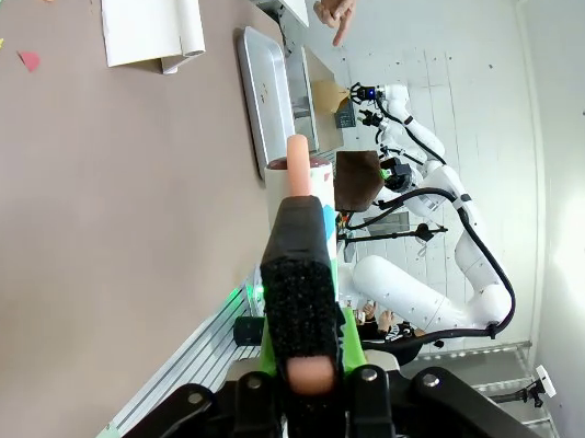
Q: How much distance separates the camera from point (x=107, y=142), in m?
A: About 0.38 m
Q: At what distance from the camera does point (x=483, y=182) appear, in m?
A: About 3.78 m
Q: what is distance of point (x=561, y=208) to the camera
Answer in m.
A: About 3.01 m
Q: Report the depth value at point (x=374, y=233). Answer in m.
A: About 3.07 m
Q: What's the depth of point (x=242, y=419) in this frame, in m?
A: About 0.09 m
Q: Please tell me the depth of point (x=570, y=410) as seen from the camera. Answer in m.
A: About 2.68 m
